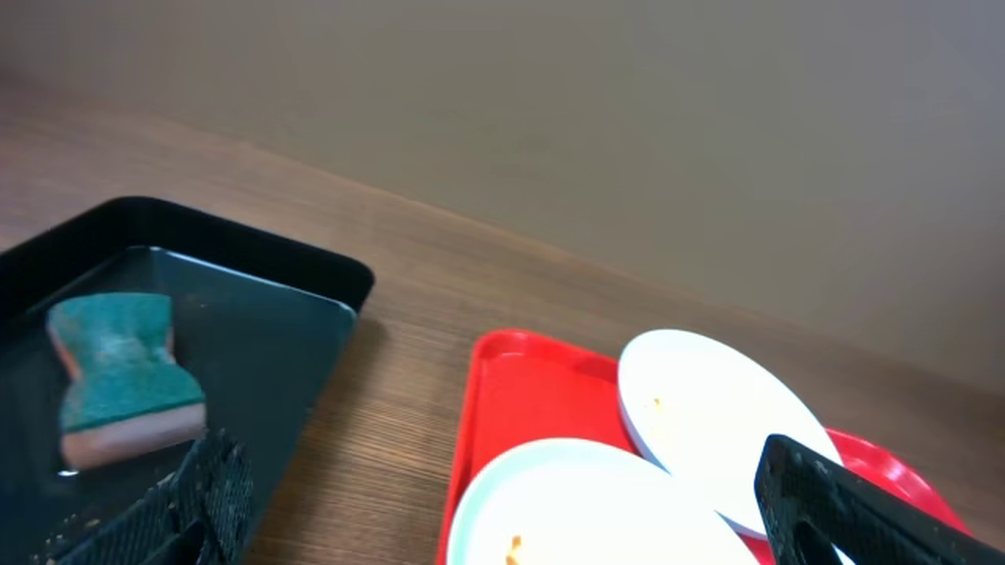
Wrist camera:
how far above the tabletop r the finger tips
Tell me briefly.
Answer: The drop is 17.1 cm.
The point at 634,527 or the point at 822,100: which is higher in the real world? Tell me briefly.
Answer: It's the point at 822,100.
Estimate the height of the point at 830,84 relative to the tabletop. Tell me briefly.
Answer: It's 27.2 cm up.
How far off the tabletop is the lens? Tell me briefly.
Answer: It's 24.4 cm up.
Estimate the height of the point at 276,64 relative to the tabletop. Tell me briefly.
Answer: Its height is 9.6 cm.
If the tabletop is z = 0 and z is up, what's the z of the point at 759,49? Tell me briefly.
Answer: Its height is 27.6 cm.
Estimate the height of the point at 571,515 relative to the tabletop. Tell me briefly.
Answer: It's 0.0 cm up.
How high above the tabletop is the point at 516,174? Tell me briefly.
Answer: It's 6.9 cm up.
